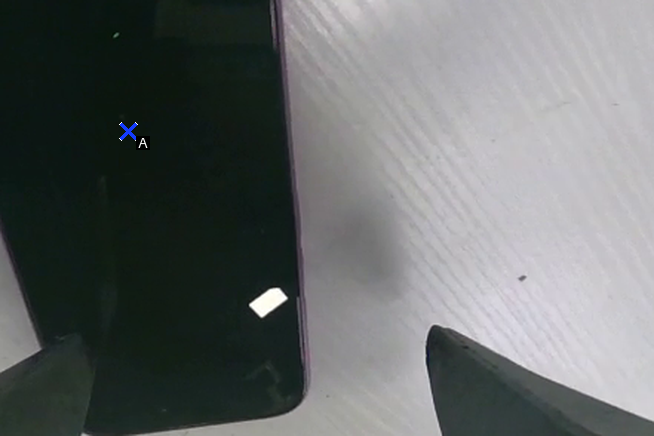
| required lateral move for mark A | Left |
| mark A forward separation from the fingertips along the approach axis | 1.0 inches |
